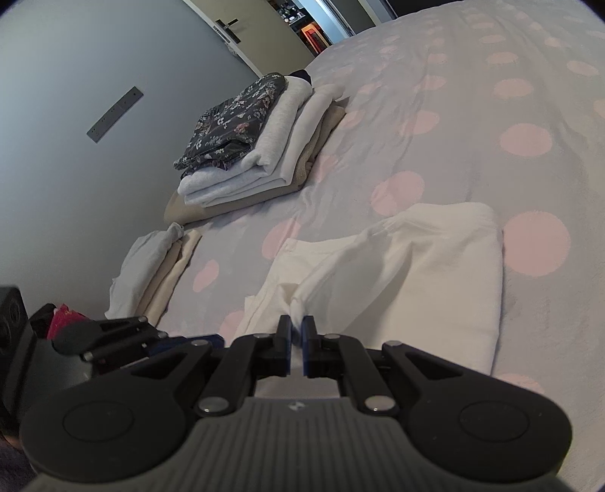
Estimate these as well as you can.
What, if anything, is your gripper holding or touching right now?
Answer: The tips of my gripper are pinching a piece of white cloth.
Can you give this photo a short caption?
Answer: A robot gripper works on laundry on a bed with a polka-dot sheet.
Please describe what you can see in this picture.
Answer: A black and grey gripper reaches over a grey bed sheet with pink dots towards a white cloth, with stacks of folded fabric on the left, a grey wall and a door in the background.
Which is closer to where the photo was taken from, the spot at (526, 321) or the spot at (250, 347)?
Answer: the spot at (250, 347)
